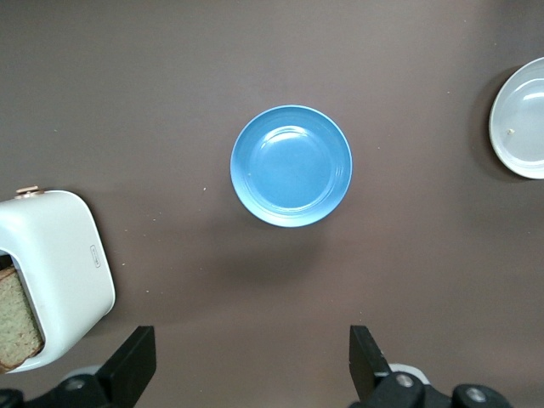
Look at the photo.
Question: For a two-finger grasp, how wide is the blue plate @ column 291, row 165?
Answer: About 20 cm.

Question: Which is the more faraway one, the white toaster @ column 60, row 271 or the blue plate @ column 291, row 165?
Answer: The blue plate.

